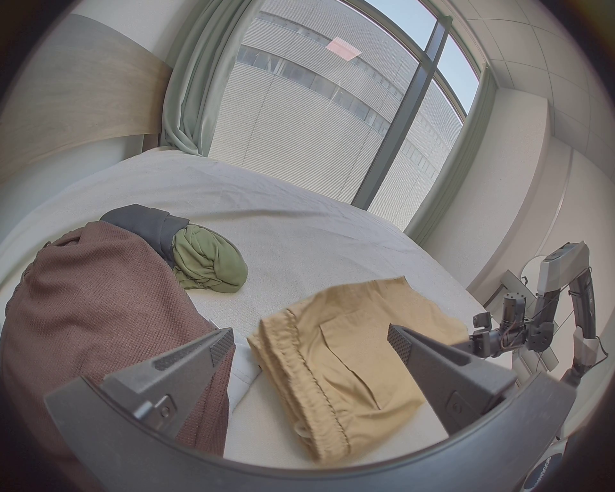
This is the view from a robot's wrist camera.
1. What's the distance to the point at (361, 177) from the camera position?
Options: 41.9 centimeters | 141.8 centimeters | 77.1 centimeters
141.8 centimeters
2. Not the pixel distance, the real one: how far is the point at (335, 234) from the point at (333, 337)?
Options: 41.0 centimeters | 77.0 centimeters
41.0 centimeters
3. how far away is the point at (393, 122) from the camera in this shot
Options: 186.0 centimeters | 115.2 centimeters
115.2 centimeters
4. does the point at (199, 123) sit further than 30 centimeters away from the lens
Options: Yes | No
Yes
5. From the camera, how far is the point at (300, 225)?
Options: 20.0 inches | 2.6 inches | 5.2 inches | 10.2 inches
20.0 inches
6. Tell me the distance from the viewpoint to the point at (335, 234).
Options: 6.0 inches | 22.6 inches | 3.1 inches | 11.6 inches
22.6 inches
